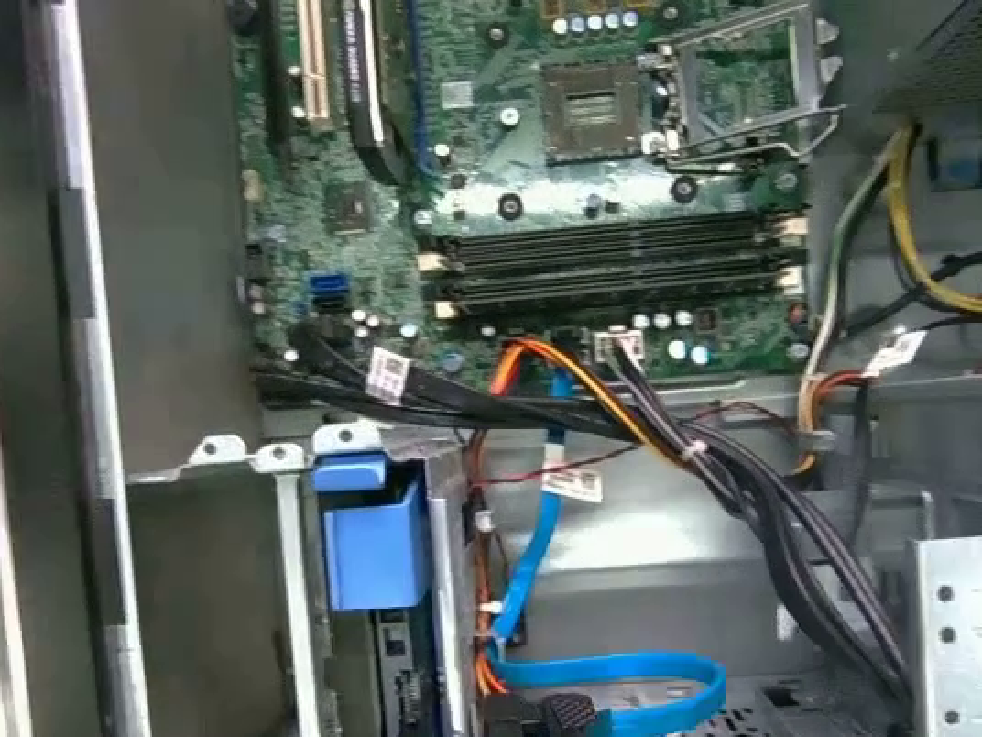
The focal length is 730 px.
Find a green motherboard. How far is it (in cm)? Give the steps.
Location: (464, 187)
Edges: (244, 192), (803, 192)
Size in pixels = 803 - 244 = 559 px
Actual size ≈ 24.4 cm
Distance from the camera = focal length × actual size / size in pixels = 730 × 24.4 / 559 = 31.9 cm
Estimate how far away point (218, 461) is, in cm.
18.6
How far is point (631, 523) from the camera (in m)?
0.338
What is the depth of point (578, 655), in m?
0.343
